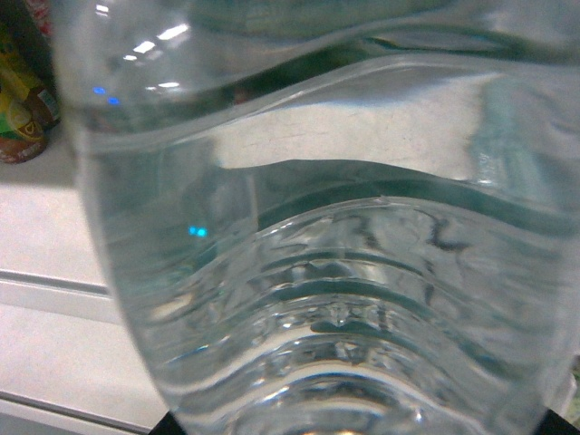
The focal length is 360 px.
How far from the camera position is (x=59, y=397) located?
50.9cm

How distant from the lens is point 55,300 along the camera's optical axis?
298 mm

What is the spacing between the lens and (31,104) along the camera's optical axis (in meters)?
0.436

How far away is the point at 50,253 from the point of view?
1.054 ft

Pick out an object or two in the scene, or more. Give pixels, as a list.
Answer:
- water bottle (335, 272)

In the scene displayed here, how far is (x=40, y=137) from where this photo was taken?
0.436m

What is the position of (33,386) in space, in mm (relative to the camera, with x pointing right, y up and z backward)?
(-379, -233, -524)

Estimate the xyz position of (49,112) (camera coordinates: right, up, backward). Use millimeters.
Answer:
(-317, 146, -464)

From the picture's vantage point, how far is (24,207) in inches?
14.78

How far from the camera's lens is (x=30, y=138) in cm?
42.4

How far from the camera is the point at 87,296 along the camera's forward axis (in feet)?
0.938
